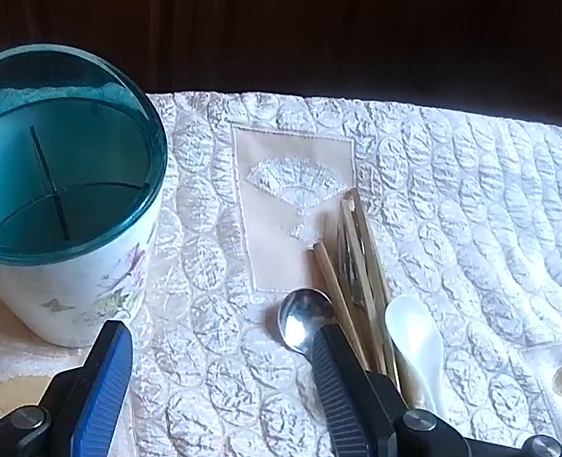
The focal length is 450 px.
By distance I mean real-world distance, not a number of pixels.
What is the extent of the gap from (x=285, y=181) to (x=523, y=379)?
0.800 ft

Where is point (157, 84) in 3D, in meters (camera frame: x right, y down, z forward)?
(-0.272, -0.327, 0.948)

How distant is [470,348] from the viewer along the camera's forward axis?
30.3cm

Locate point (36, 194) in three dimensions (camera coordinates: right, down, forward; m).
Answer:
(-0.138, -0.020, 0.226)

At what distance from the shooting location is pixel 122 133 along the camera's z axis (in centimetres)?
22.6

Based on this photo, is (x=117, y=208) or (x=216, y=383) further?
(x=216, y=383)

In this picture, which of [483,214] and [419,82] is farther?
[419,82]

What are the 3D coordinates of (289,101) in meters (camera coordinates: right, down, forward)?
(0.008, -0.105, 0.364)

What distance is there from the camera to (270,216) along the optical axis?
1.113 feet

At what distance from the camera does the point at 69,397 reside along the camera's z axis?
8.2 centimetres

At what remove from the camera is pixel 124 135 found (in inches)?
8.89

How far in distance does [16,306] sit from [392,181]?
299 millimetres

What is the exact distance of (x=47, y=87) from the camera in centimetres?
21.9

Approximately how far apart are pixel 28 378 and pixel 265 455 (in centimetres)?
14.7

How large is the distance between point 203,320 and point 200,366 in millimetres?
33

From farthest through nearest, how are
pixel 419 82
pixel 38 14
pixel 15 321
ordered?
pixel 419 82
pixel 38 14
pixel 15 321

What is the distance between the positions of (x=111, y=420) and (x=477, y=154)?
40.2 centimetres

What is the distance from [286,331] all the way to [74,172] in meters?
0.164

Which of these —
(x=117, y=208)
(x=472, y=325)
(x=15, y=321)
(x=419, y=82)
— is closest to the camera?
(x=117, y=208)

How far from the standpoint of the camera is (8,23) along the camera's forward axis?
2.422ft

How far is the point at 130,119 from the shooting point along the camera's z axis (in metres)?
0.223

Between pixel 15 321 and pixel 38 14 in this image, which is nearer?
pixel 15 321

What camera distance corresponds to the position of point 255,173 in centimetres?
34.8
